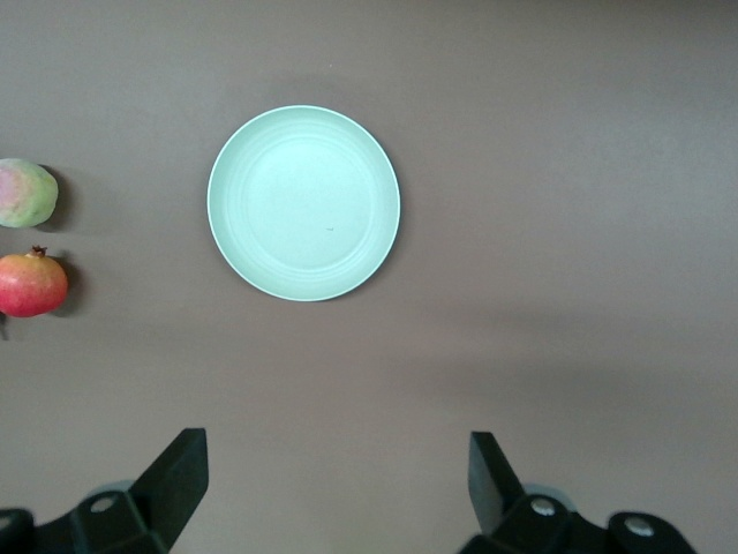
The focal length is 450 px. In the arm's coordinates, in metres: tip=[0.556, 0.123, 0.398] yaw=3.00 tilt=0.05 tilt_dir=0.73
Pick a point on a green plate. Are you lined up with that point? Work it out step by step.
Green plate: at (303, 203)
Where the gripper would land: (370, 276)
Error right in the picture ~ -0.081 m
Error up in the picture ~ 0.091 m
Picture right, in the arm's axes = (cos(yaw), sin(yaw)) = (cos(3.00), sin(3.00)) = (-0.990, 0.141)
Picture up, in the arm's axes = (-sin(yaw), cos(yaw)) = (-0.141, -0.990)
Move = error right * picture right + error up * picture up = -0.081 * (-0.990, 0.141) + 0.091 * (-0.141, -0.990) = (0.067, -0.102) m
Goal = tip + move = (0.556, 0.123) + (0.067, -0.102) = (0.623, 0.021) m
Length of the move = sqrt(0.067**2 + (-0.102)**2) = 0.122 m
Lined up (within 0.02 m)? 0.122 >= 0.02, so no
